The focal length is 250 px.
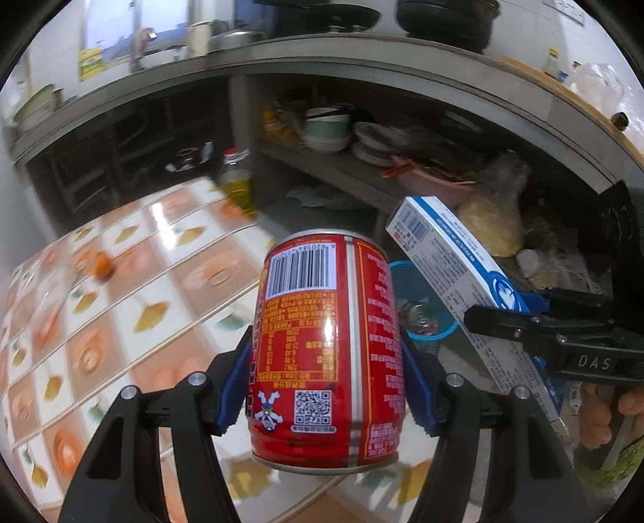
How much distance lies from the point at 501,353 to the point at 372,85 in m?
1.120

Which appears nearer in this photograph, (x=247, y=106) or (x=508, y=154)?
(x=508, y=154)

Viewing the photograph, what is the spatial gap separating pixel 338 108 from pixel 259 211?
60.4 centimetres

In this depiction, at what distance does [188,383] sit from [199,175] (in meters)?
1.175

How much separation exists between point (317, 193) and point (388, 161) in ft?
1.668

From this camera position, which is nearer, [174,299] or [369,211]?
[174,299]

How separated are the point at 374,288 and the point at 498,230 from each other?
0.578m

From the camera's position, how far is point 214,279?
27.3cm

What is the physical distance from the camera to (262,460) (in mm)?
67

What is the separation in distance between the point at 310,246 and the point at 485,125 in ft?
2.790

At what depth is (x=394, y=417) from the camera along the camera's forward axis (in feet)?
0.236

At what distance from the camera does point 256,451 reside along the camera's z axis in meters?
0.070

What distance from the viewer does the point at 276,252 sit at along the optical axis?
0.105 m

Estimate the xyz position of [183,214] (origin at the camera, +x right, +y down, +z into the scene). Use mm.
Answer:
(-227, -94, 355)

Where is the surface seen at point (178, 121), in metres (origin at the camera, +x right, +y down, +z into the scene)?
(-0.749, -0.783, 0.961)

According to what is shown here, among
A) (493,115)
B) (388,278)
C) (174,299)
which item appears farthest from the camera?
(493,115)

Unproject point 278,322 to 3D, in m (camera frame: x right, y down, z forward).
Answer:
(-0.015, 0.018, 0.085)

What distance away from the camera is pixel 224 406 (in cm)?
6.7

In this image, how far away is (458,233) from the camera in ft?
0.547

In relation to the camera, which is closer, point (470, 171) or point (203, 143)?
point (470, 171)

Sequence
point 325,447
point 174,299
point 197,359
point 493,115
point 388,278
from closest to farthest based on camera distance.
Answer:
point 325,447, point 388,278, point 197,359, point 174,299, point 493,115

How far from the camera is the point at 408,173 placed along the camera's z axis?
588 mm

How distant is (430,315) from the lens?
59.1cm
